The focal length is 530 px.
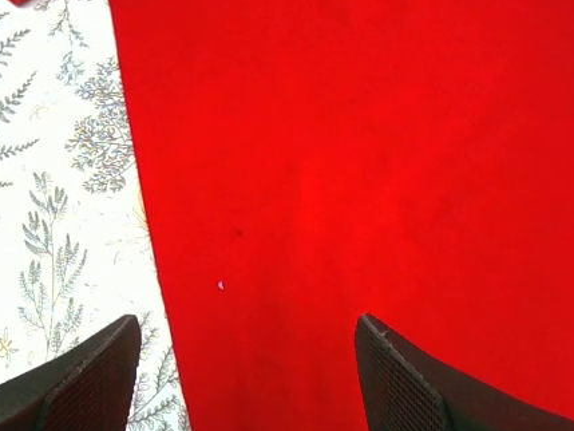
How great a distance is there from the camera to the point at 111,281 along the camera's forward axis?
0.253 meters

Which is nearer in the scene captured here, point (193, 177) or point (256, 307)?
point (256, 307)

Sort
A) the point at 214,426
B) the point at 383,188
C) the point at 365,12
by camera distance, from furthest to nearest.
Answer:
the point at 365,12 → the point at 383,188 → the point at 214,426

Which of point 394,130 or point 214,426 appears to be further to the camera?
point 394,130

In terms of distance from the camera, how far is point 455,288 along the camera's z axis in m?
0.241

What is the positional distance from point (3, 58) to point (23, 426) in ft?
0.938

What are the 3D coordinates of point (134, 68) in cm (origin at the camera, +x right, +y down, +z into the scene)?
(-8.3, -7.9, 28.8)

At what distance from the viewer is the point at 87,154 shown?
0.276 m

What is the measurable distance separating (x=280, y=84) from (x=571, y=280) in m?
0.167

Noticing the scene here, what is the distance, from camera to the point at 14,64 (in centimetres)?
29.7

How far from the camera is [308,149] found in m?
0.267

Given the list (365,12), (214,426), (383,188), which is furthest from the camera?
(365,12)

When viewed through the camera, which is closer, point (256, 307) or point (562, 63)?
point (256, 307)

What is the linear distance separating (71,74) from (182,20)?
6.9 cm

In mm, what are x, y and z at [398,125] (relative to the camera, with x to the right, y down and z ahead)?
(54, -44, 268)

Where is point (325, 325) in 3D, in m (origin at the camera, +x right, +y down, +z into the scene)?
(0.018, 0.050, 0.238)

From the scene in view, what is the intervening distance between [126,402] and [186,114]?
0.589ft

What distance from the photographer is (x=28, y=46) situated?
0.984ft

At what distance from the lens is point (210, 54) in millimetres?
288

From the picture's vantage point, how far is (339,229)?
0.828 ft

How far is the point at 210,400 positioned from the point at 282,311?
5.2cm

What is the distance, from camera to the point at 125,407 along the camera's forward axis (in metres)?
0.127

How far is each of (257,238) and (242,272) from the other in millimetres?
18
